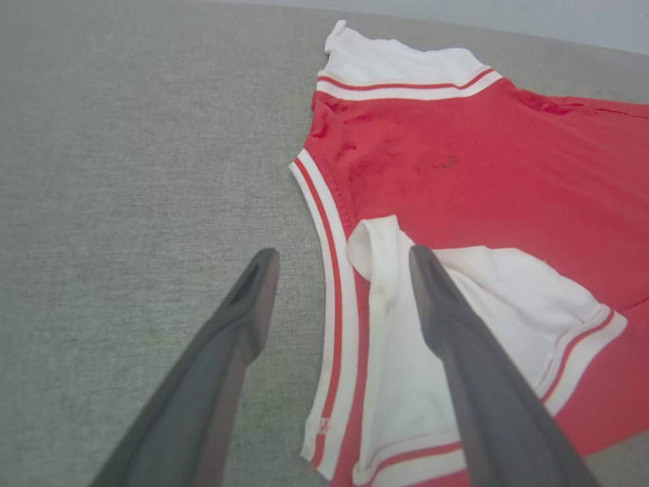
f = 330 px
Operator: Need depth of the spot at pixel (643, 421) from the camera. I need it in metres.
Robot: 0.148 metres
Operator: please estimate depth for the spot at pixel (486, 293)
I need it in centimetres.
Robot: 16.0 centimetres
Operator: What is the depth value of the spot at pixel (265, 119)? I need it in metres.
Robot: 0.234 metres
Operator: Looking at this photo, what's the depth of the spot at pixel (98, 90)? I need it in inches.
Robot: 9.5 inches
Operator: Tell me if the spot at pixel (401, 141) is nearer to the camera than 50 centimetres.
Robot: Yes
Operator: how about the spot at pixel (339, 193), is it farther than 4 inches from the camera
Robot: Yes
